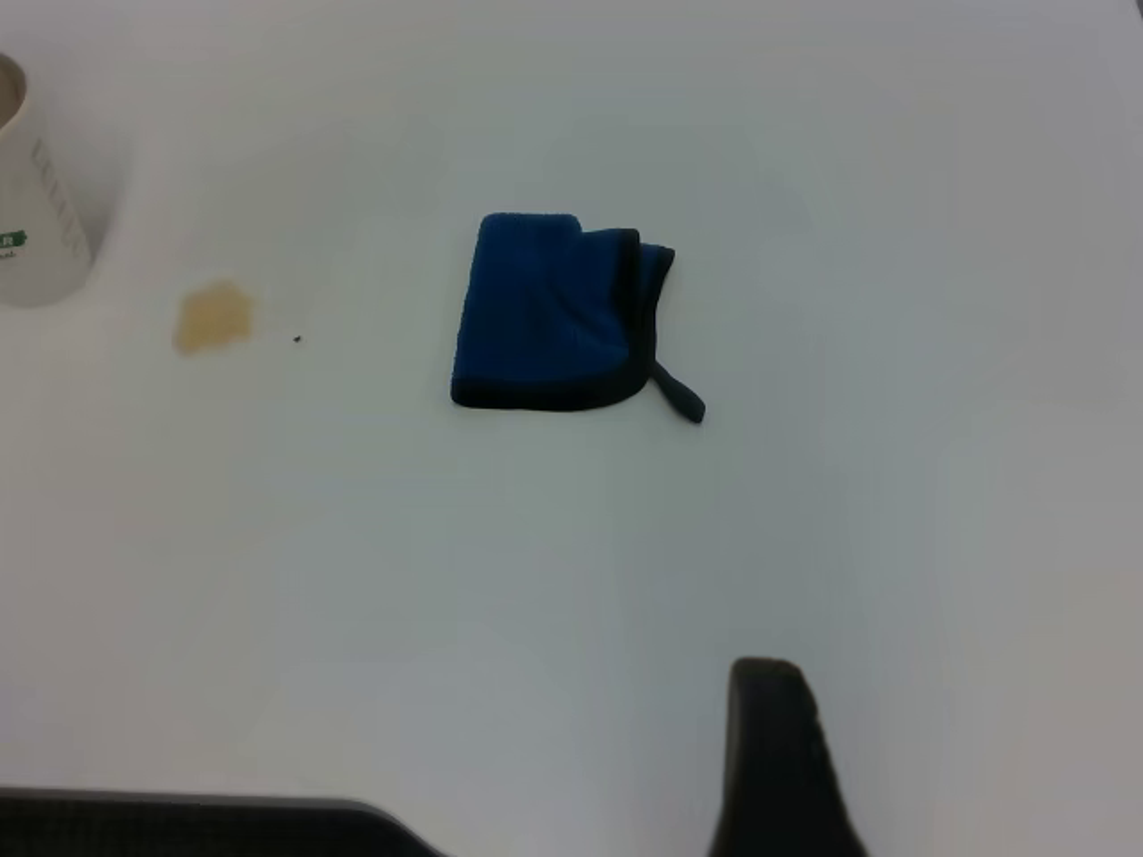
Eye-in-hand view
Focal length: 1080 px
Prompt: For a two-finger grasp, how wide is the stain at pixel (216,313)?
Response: 0.042 m

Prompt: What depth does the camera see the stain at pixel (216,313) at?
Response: 0.601 m

